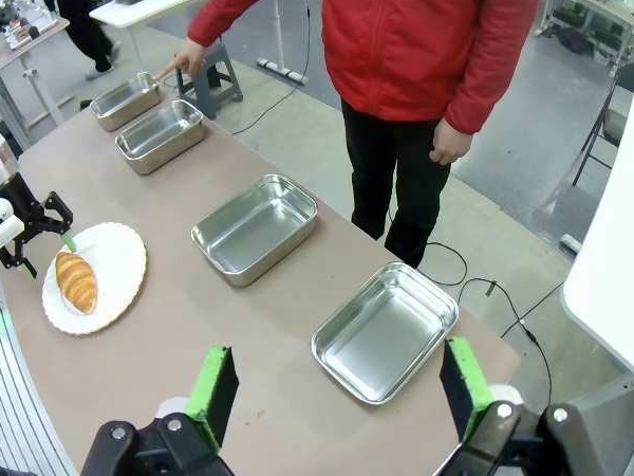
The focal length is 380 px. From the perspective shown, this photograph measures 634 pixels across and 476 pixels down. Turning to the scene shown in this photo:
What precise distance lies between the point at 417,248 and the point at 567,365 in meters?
0.841

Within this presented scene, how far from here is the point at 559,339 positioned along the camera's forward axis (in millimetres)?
1358

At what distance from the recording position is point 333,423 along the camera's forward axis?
452 millimetres

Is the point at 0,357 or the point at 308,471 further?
the point at 0,357

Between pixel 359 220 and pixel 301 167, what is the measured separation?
0.654 m

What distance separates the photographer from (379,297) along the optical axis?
1.789 feet

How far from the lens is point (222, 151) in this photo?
76.1 cm

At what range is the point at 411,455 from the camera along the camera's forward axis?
0.421 m

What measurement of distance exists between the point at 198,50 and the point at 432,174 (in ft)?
2.277

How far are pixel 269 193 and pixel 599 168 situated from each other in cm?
232.8

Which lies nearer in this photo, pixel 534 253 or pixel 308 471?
pixel 308 471

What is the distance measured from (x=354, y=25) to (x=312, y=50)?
7.711 feet

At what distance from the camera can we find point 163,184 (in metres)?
0.719

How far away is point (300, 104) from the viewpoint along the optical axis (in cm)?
234.6

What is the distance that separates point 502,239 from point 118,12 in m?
2.201

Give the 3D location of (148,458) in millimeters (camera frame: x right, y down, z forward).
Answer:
(-45, 58, 82)

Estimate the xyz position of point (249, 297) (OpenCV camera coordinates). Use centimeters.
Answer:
(-10.2, 9.0, 56.7)

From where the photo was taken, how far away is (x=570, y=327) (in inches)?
54.44

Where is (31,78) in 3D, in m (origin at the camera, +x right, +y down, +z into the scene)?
(-1.525, -0.860, 1.498)

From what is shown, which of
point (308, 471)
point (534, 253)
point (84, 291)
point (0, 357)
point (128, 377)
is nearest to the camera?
point (308, 471)

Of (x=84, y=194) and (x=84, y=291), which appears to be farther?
(x=84, y=194)

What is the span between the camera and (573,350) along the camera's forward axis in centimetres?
131.8

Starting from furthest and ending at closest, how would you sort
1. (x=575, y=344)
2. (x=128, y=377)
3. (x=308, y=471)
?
1. (x=575, y=344)
2. (x=128, y=377)
3. (x=308, y=471)
